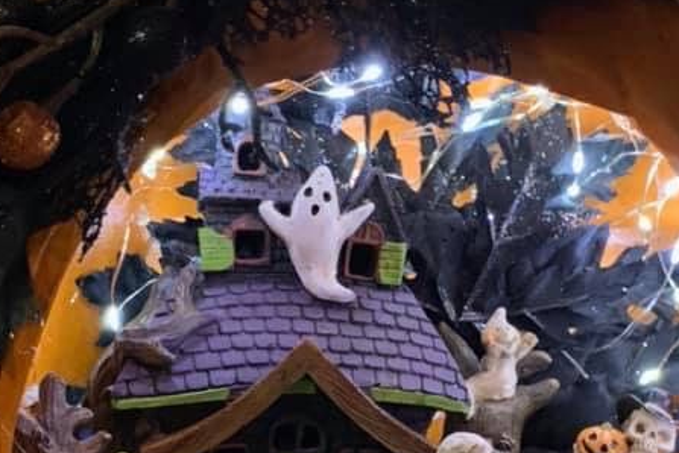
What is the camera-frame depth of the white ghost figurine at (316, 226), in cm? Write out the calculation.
Edges: (292, 200), (355, 299)
True span across the view ≈ 4.1 cm
Span in the image = √((355 - 292)² + (299 - 200)²) = 117 px
Focal length ≈ 1200 px
Distance = focal length × true span / span in the image = 1200 × 4.1 / 117 = 42.1 cm
